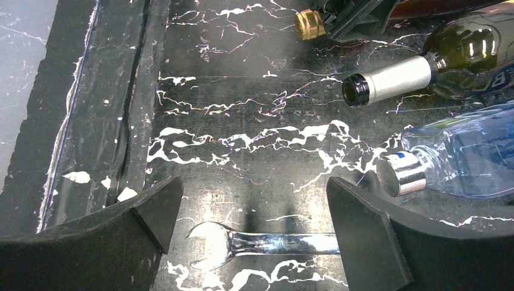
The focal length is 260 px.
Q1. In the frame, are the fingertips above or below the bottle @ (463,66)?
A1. Below.

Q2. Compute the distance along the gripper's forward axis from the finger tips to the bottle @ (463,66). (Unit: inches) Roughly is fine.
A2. 4 in.

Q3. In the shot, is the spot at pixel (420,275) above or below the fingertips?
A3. Below.

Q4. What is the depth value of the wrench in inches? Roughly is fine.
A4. 10 in.

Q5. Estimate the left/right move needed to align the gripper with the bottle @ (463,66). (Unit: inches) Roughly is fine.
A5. 7 in right.

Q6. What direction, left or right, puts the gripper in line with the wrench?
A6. Left.

